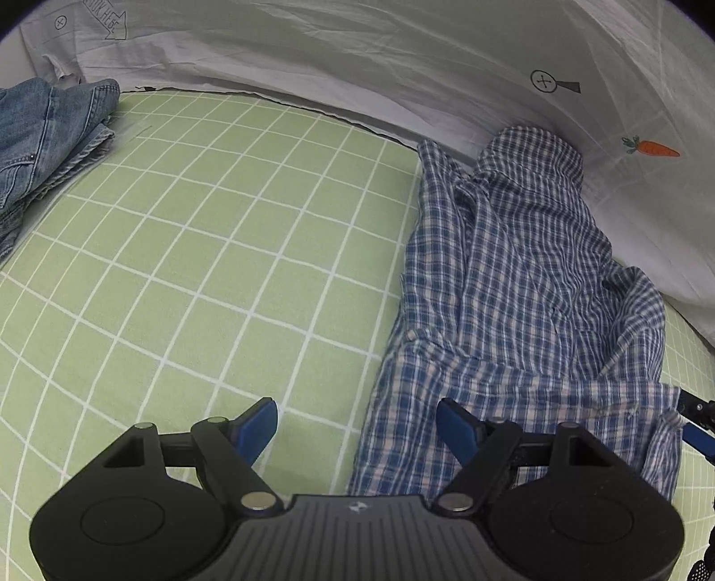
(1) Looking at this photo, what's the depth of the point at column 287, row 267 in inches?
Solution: Around 8.6in.
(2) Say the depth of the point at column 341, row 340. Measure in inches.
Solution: 8.0in or so.
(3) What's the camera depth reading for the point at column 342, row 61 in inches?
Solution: Close to 10.7in.
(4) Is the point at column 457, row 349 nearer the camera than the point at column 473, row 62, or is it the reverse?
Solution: Pretty sure it's the point at column 457, row 349.
